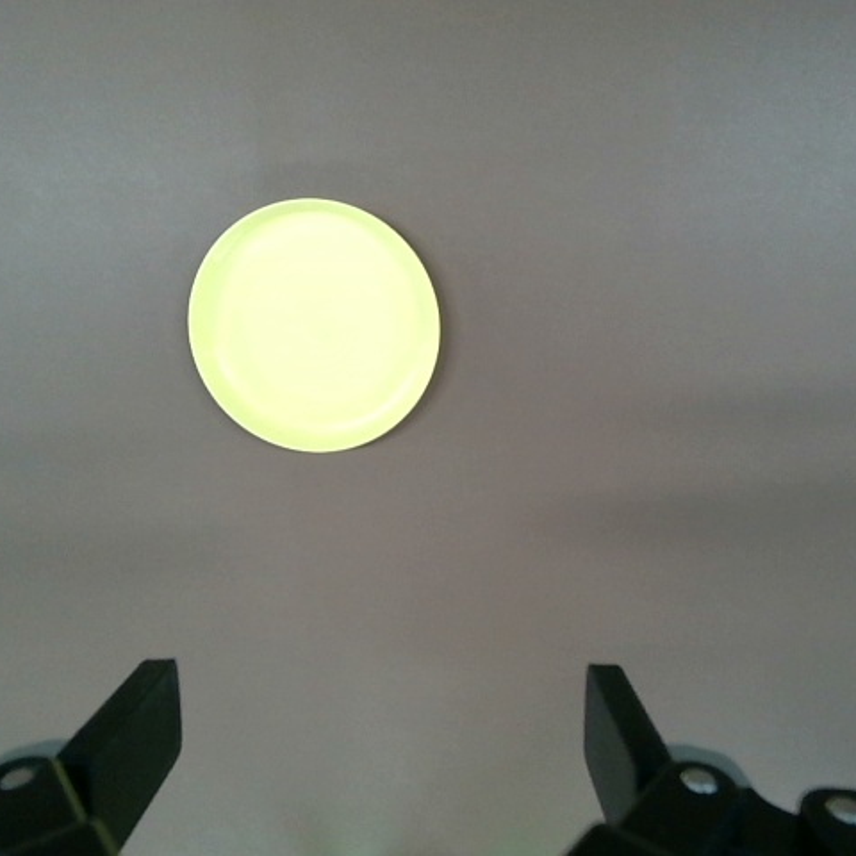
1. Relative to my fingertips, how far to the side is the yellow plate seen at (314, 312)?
7.6cm to the left
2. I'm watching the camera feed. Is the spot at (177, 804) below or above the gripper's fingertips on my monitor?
below
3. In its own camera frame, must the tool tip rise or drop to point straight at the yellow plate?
up
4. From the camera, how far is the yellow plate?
51.3cm
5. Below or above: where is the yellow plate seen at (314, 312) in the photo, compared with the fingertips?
above
